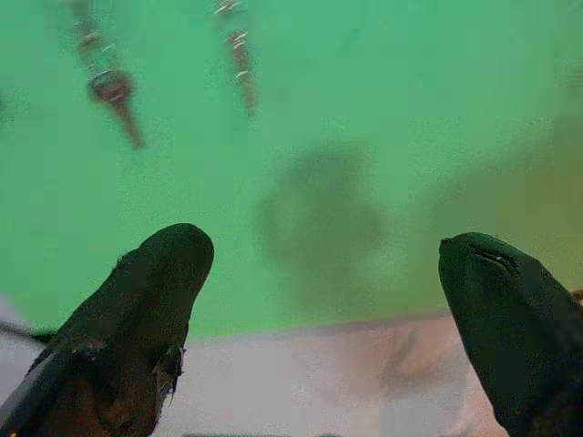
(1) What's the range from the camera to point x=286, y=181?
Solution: ~27.8 centimeters
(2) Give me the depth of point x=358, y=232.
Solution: ~30.3 centimeters
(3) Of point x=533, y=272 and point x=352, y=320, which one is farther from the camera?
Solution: point x=352, y=320
